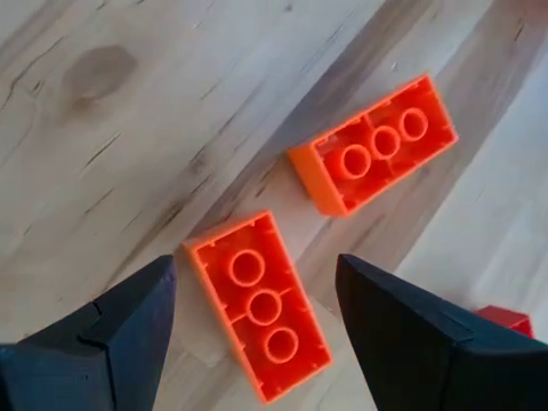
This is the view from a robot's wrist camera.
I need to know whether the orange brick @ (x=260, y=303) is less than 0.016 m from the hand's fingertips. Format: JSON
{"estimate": false}

